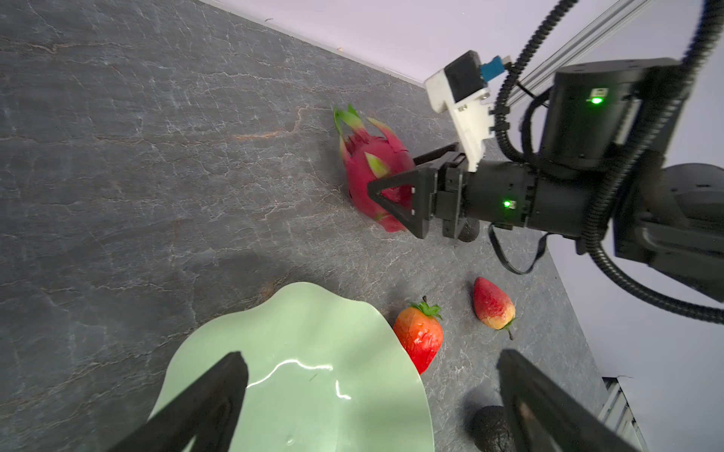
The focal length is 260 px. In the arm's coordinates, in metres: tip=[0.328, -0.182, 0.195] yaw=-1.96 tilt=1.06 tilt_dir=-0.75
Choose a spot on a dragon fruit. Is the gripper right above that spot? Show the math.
Dragon fruit: at (375, 157)
Spot straight below the gripper: (260, 369)
Offset right in the image ≈ 0.060 m
Offset up in the image ≈ 0.177 m
Image right, in the arm's axes = (cos(yaw), sin(yaw)) = (cos(-1.96), sin(-1.96)) = (-0.379, -0.925)
Image up, in the arm's axes = (-sin(yaw), cos(yaw)) = (0.925, -0.379)
Move = offset right × image right + offset up × image up = 0.060 × (-0.379, -0.925) + 0.177 × (0.925, -0.379) = (0.141, -0.123) m
Target = tip + move = (0.328, -0.182) + (0.141, -0.123) = (0.469, -0.305) m
Length of the move = √(0.141² + (-0.123)²) = 0.187 m
Lined up (within 0.02 m)? 0.187 ≥ 0.02, so no
